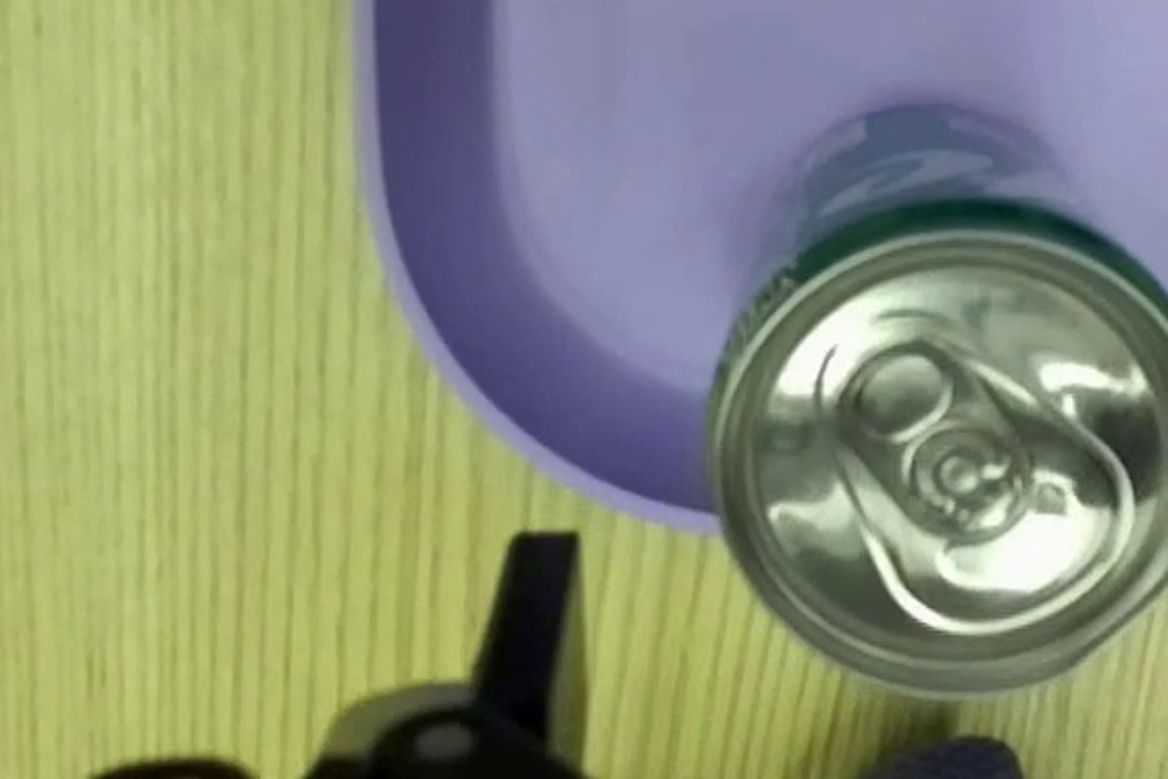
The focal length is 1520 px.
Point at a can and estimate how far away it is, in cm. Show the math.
Position in the image: (956, 446)
Edge pixels: (746, 574), (1123, 253)
Apparent size = √((1123 − 746)² + (574 − 253)²) = 495 px
Actual size ≈ 5.4 cm
Depth = focal length × actual size / apparent size = 1520 × 5.4 / 495 = 16.6 cm
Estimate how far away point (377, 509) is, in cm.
28.6
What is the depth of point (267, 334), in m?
0.277
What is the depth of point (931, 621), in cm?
16.8
